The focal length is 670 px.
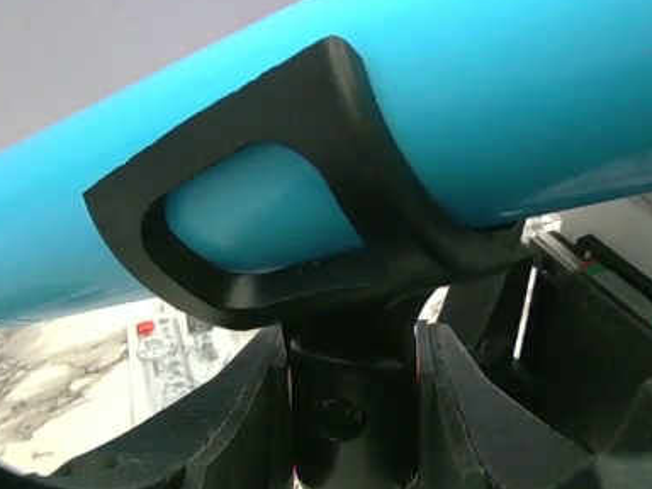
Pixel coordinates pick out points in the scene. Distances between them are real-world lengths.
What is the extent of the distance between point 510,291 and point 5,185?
4.90 inches

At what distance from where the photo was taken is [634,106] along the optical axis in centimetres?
6.6

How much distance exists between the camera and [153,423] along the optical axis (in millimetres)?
91

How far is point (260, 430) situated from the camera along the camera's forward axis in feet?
0.309

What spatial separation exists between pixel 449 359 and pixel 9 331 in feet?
1.584

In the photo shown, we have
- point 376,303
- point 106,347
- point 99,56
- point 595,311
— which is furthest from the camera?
point 99,56

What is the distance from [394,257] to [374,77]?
0.88 inches

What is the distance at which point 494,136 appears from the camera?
73 mm

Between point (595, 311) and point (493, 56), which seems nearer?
point (493, 56)

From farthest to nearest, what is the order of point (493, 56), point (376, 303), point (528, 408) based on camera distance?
point (528, 408), point (376, 303), point (493, 56)

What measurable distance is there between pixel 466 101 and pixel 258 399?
0.053m

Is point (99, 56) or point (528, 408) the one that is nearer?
point (528, 408)

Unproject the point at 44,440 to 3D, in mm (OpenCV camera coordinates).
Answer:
(-178, 125, 437)

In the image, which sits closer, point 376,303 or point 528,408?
point 376,303

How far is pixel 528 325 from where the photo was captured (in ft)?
0.622

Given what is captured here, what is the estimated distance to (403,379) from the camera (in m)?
0.111

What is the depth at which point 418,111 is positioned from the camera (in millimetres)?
75

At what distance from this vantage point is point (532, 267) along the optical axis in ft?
0.603

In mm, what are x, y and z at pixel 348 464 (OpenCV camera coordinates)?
(4, 39, 118)

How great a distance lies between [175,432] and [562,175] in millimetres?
57

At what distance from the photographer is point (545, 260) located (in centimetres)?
18.0

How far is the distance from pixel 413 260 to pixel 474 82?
2.4 cm

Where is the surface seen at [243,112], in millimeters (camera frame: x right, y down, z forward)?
(-10, -16, 83)
